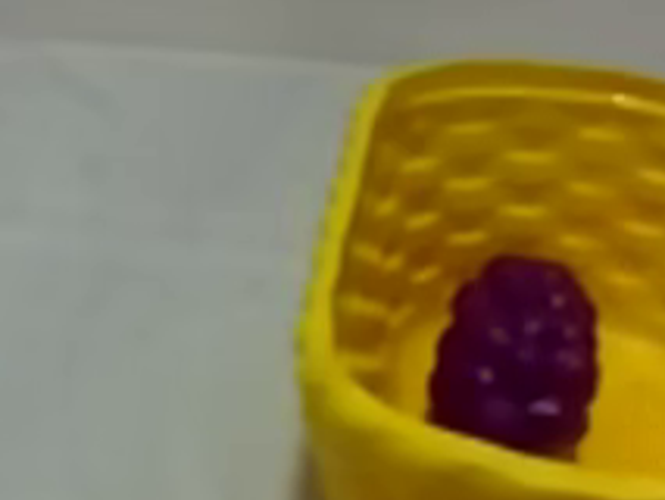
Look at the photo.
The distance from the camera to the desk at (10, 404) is 415 millimetres.
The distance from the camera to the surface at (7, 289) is 469 millimetres.
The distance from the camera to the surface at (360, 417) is 260 millimetres.
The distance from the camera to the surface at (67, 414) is 413 millimetres.
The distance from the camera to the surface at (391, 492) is 269 millimetres.
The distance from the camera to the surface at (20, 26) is 656 millimetres.
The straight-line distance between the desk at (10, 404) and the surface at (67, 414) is 21 millimetres.
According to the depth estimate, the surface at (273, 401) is 425 millimetres from the camera.
